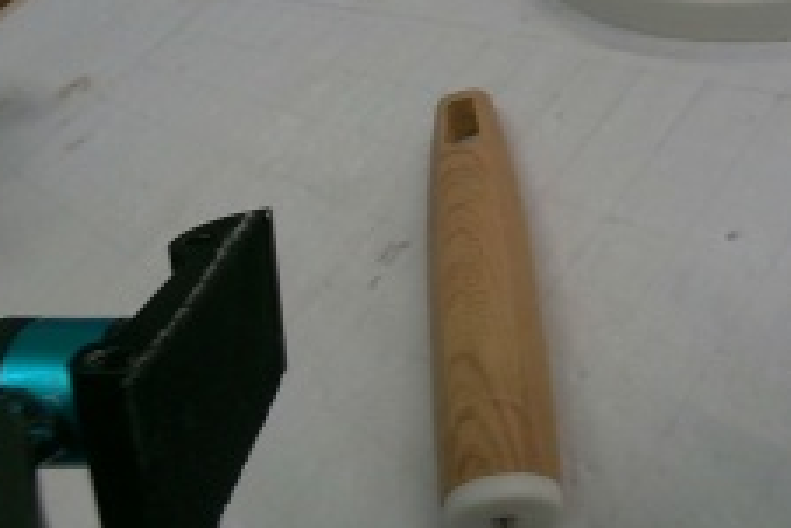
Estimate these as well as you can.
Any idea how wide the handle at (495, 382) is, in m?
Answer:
about 0.021 meters
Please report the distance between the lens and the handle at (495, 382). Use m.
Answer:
about 0.136 meters
